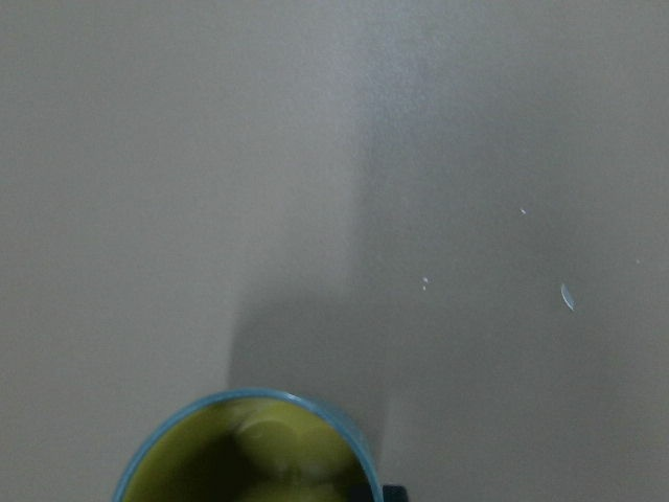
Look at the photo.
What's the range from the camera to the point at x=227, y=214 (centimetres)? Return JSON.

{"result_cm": 27.1}

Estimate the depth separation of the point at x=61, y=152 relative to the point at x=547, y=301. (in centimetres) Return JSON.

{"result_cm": 3.8}

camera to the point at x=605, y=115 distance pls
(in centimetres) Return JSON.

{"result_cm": 26.8}

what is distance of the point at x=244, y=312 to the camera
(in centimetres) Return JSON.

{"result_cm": 25.9}

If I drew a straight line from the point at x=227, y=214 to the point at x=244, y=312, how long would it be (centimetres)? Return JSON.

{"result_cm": 5.6}

